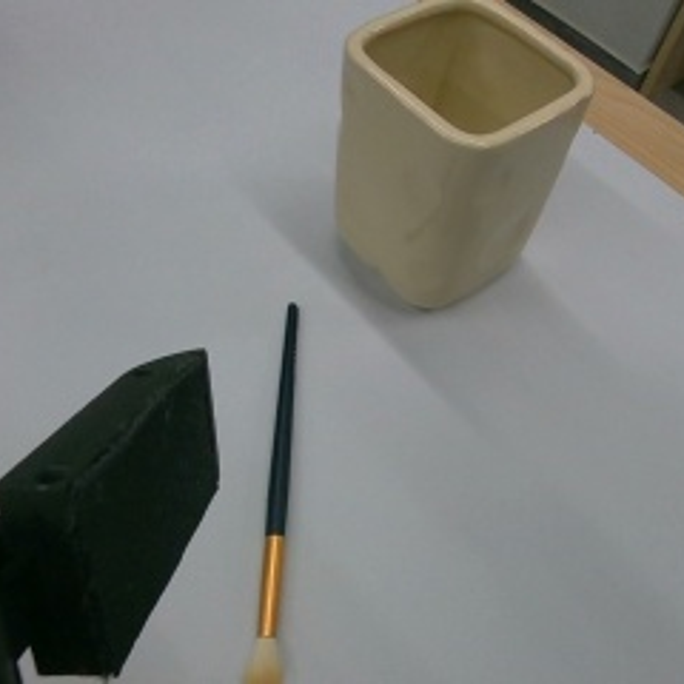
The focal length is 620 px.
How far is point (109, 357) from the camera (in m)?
0.268
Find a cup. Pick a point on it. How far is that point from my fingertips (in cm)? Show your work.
Where the fingertips would meet: at (460, 377), depth ≈ 11.2 cm
Cup: at (465, 92), depth ≈ 29.4 cm
Forward = object depth − fingertip depth = 29.4 − 11.2 = 18.2 cm
Right of the fingertips ≈ 1.7 cm
Down from the fingertips ≈ -12.5 cm
Straight-line distance = √(forward² + right² + down²) = √(18.2² + 1.7² + (-12.5)²) = 22.1 cm
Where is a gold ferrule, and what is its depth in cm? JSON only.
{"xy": [272, 554], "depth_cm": 23.1}
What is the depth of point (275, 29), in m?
0.413
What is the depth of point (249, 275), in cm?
30.2
